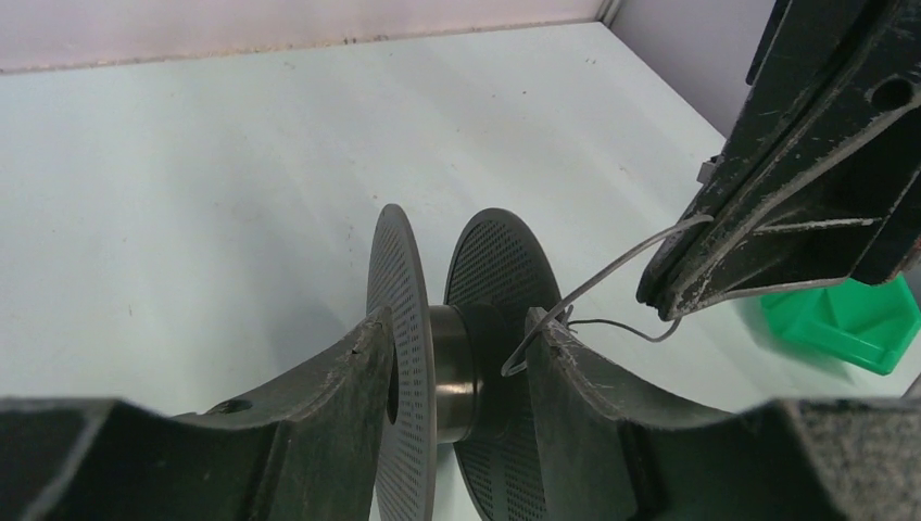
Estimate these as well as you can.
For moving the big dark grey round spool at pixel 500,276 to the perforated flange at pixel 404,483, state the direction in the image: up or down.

down

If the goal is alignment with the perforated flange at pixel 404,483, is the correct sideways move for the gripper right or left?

left

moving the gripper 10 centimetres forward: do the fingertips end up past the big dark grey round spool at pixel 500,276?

yes

